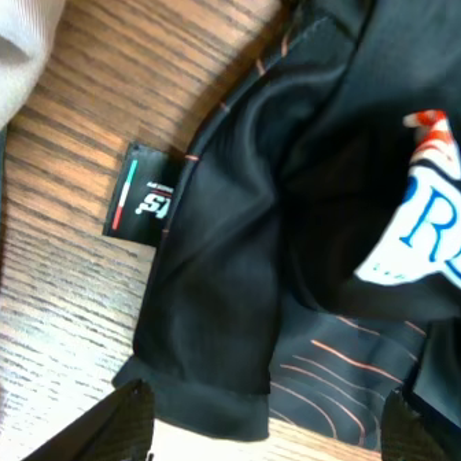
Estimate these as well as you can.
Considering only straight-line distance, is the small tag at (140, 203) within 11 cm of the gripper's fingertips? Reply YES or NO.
YES

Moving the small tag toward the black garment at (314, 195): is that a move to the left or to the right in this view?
right

